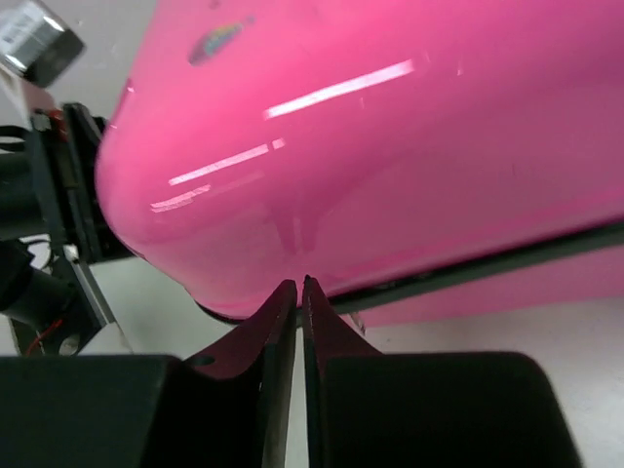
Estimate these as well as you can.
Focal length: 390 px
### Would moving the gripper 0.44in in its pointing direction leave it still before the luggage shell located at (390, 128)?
yes

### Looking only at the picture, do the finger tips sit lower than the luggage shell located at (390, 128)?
yes

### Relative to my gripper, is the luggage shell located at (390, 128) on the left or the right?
right

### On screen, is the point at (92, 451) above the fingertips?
no

